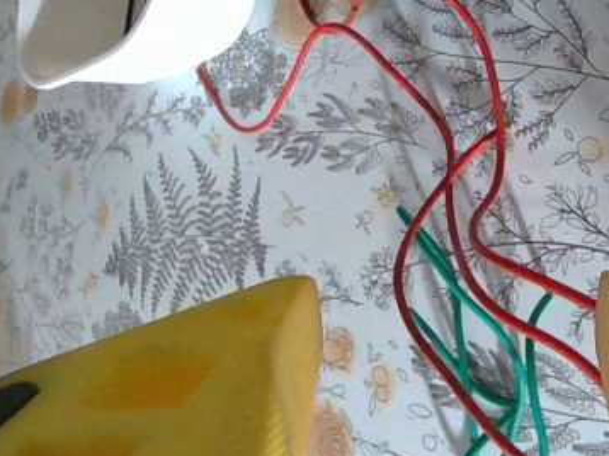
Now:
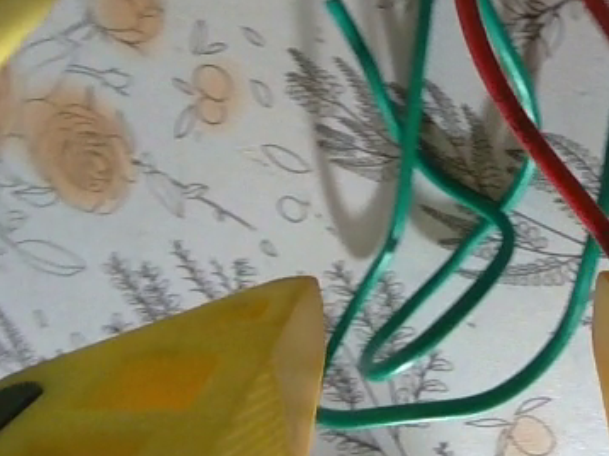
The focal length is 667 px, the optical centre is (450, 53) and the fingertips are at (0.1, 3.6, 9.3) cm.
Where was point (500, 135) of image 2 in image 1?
[509, 361]
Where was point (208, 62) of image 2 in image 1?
[376, 365]
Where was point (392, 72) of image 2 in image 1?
[453, 342]
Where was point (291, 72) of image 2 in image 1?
[412, 358]
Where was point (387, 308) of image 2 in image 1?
out of view
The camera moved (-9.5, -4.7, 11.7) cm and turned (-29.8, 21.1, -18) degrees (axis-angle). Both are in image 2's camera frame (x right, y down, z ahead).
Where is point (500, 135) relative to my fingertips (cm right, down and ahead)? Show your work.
Match in image 1: (509, 361)
Lens distortion: small
Without the rotation = (509, 361) rotated by (29.8, -21.1, 18) degrees = (221, -34)
Disparity in x = 221 - 500 = -279 px
Pixels from centre = 221 - 450 = -229 px
Depth = (focal length × move right - pixels from centre × move ahead) / disparity = (667 × (-9.5) - (-229) × 11.7) / (-279) = (-6336.5 - (-2679.3)) / (-279) = -3657.2 / (-279) = 13.1 cm
Right of the camera = (x - centre x) × depth / focal length = (500 - 450) × 13.1 / 667 = 1.0 cm
Down from the camera = (y - centre y) × depth / focal length = (135 - 53) × 13.1 / 667 = 1.6 cm
From the fingertips = (right, down, depth) - fingertips = (1.0, 1.6, 13.1) - (0.1, 3.6, 9.3) = (0.9, -2.0, 3.8) cm
If I closed now, would that point be between the fingertips? no
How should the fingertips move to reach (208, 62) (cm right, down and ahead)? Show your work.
Match in image 1: (376, 365)
Lens distortion: small
Without the rotation = (376, 365) rotated by (29.8, -21.1, 18) degrees = (76, -65)
Disparity in x = 76 - 208 = -132 px
Pixels from centre = 76 - 450 = -374 px
Depth = (focal length × move right - pixels from centre × move ahead) / disparity = (667 × (-9.5) - (-374) × 11.7) / (-132) = (-6336.5 - (-4375.8)) / (-132) = -1960.7 / (-132) = 14.9 cm
Right of the camera = (x - centre x) × depth / focal length = (208 - 450) × 14.9 / 667 = -5.4 cm
Down from the camera = (y - centre y) × depth / focal length = (62 - 53) × 14.9 / 667 = 0.2 cm
From the fingertips = (right, down, depth) - fingertips = (-5.4, 0.2, 14.9) - (0.1, 3.6, 9.3) = (-5.5, -3.4, 5.6) cm
If I closed now, would that point be between the fingertips? no
